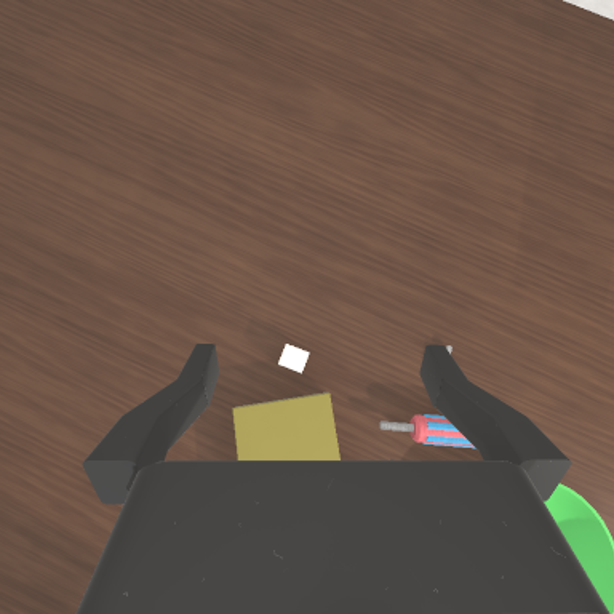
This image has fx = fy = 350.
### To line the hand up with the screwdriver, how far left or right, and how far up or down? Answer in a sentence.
10.9 cm right and 15.7 cm down should do it.

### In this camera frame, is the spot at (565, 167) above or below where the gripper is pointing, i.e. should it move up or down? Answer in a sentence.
Go up to aim at the spot at (565, 167).

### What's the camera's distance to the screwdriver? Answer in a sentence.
Its depth is about 32.4 cm.

